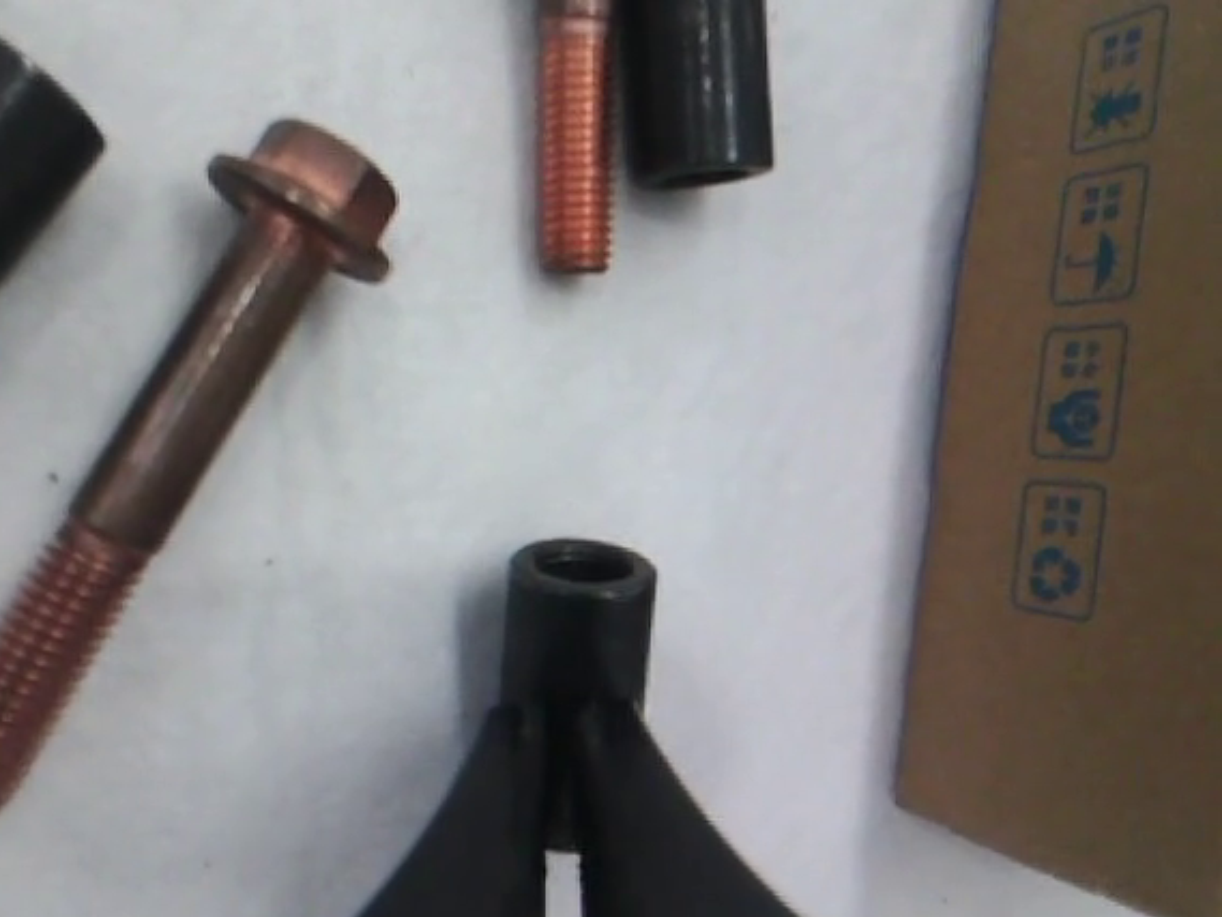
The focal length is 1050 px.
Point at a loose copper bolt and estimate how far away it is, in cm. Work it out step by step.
Position in the image: (172, 452)
Endpoints: (17, 789), (337, 138)
Size in the image = sqrt((337 - 17)^2 + (789 - 138)^2) = 725 px
Actual size ≈ 7.2 cm
Distance from the camera = focal length * actual size / size in the image = 1050 * 7.2 / 725 = 10.4 cm
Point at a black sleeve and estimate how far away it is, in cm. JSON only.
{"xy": [580, 606], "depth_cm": 11.5}
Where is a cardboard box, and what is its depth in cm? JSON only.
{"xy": [1072, 430], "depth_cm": 14.6}
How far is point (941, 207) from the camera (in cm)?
16.5
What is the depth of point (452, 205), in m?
0.128
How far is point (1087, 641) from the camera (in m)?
0.142
